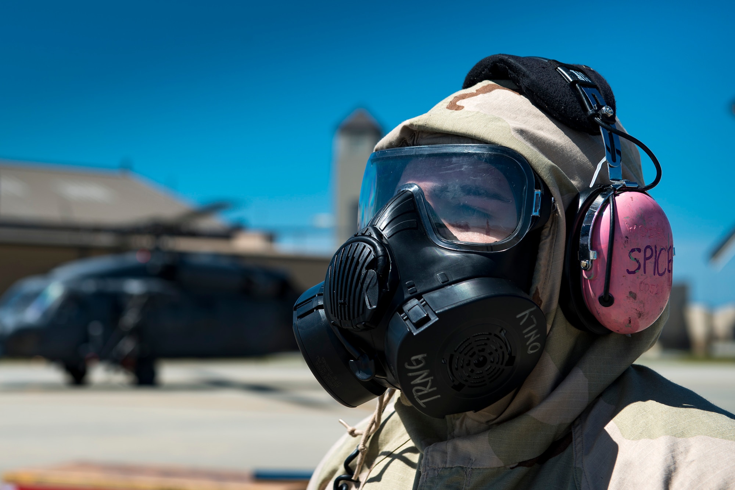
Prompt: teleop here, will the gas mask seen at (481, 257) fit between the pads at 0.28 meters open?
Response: Yes.

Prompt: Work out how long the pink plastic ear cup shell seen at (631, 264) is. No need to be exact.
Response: 0.11 meters.

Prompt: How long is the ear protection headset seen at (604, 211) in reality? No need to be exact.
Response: 0.22 meters.

